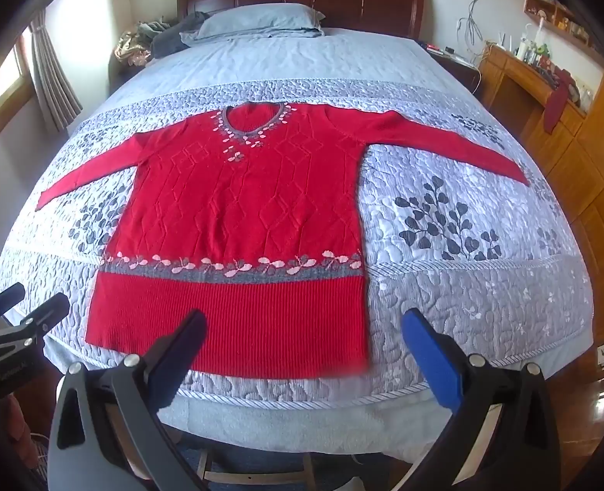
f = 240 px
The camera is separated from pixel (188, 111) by 519mm.
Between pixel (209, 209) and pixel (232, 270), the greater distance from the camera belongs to pixel (209, 209).
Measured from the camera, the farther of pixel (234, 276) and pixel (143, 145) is pixel (143, 145).
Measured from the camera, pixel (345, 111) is 470mm away.
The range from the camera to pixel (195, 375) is 213mm.
